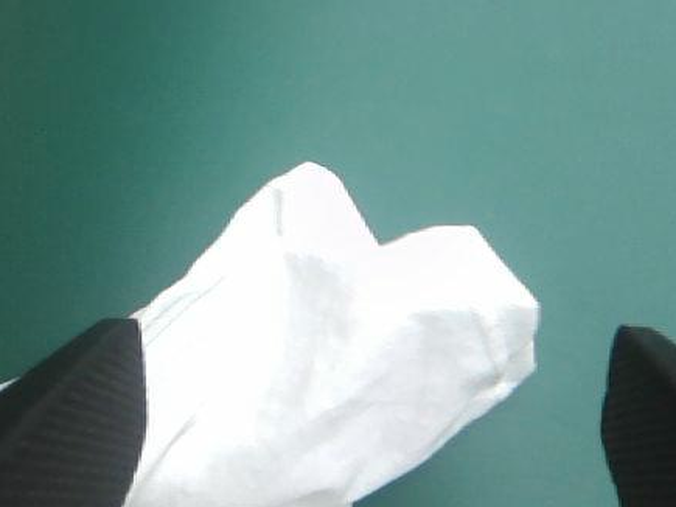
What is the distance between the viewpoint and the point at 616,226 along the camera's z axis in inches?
11.62

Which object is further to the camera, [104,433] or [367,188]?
[367,188]

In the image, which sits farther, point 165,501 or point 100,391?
point 165,501

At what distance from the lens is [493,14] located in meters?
0.311

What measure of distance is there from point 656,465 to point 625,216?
0.207 m

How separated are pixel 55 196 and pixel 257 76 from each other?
90 mm

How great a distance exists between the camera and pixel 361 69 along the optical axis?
307mm

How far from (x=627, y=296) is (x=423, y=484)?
10.3 centimetres

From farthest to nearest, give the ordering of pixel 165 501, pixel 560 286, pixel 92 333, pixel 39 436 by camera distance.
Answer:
pixel 560 286 → pixel 165 501 → pixel 92 333 → pixel 39 436

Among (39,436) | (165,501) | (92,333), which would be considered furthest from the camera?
(165,501)

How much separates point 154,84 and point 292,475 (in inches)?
6.25

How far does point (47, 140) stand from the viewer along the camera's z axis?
30.0cm

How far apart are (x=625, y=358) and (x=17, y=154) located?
253 mm

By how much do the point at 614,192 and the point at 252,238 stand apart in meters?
0.142

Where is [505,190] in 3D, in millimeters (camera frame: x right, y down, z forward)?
(66, -25, 298)

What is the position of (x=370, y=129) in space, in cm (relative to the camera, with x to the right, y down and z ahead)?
(1.3, -4.9, 30.2)

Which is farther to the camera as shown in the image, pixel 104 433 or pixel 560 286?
pixel 560 286

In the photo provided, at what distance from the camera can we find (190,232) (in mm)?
294

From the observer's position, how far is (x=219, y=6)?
311 mm

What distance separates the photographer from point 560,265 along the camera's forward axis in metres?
0.292

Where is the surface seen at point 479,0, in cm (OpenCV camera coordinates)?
(5.9, -10.6, 31.2)

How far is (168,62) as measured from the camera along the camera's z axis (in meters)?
0.306

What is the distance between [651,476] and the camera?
107 mm
